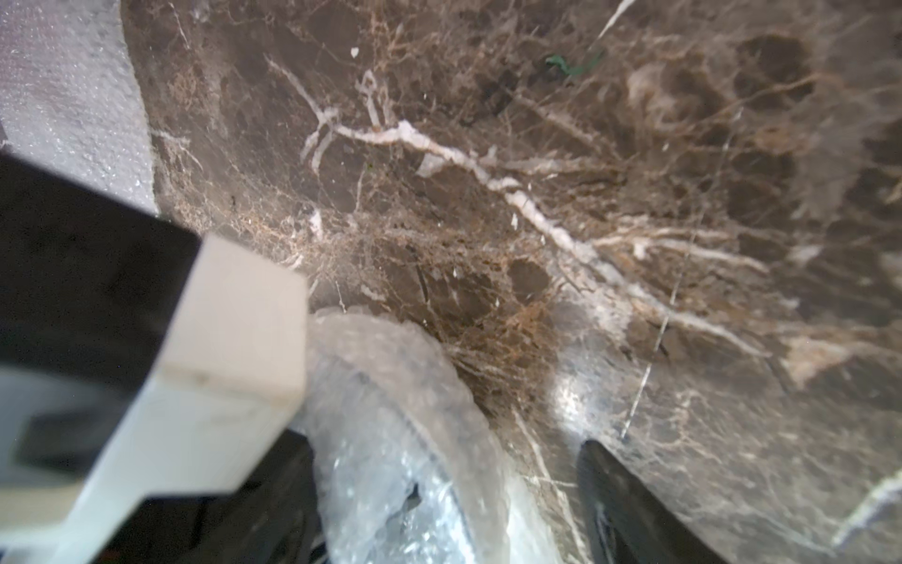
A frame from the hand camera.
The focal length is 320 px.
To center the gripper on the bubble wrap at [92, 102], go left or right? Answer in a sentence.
Relative to the gripper, the bubble wrap at [92, 102] is on the left.
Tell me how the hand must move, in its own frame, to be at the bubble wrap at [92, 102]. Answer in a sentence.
Using the gripper's own axes, the move from the fingertips to the bubble wrap at [92, 102] is 27.7 centimeters left, 9.4 centimeters up and 20.8 centimeters forward.
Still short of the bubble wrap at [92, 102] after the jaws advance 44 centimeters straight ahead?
No
